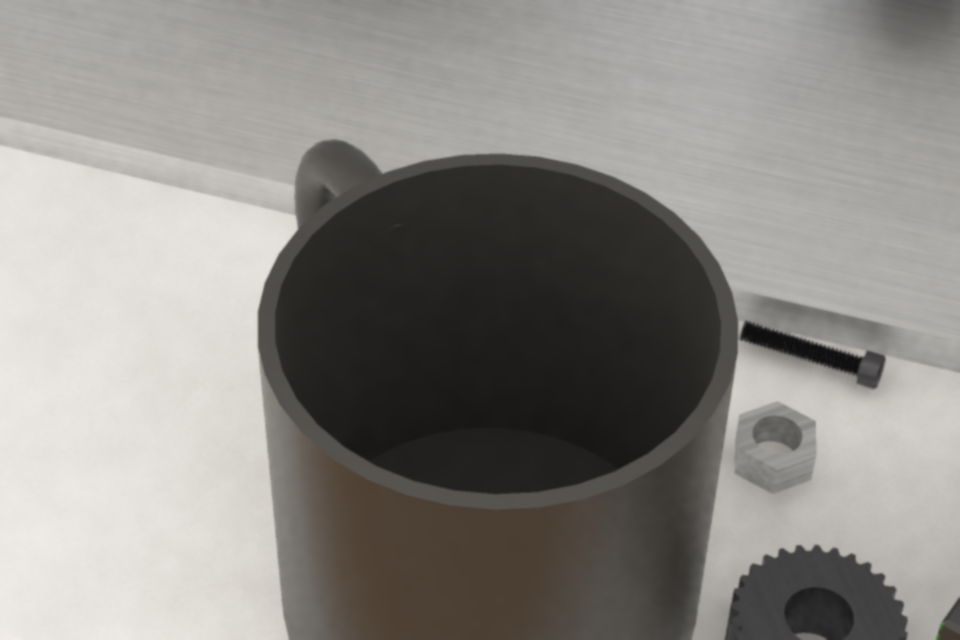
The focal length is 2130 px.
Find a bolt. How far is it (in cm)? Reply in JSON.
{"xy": [817, 353], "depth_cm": 46.1}
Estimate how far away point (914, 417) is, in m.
0.456
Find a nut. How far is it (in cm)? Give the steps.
Position in the image: (778, 430)
Endpoints: (773, 493), (777, 401)
Size in the image = sqrt((777 - 773)^2 + (493 - 401)^2) = 92 px
Real size: about 2.0 cm
Distance = focal length * real size / size in the image = 2130 * 2.0 / 92 = 46.3 cm
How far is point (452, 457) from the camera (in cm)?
44.1
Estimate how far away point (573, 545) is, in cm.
34.8
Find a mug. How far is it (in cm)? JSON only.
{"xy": [491, 390], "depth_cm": 43.8}
